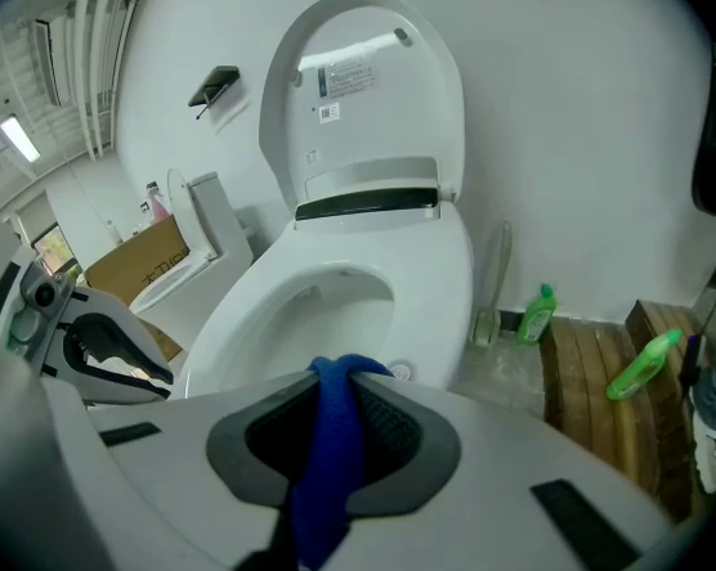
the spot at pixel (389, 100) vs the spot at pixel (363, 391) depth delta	21.3 cm
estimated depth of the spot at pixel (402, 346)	18.2 cm
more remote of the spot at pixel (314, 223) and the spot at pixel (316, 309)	the spot at pixel (316, 309)
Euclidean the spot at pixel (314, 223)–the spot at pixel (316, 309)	20.6 cm
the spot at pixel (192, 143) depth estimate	73.7 cm
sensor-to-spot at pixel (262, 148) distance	36.3 cm
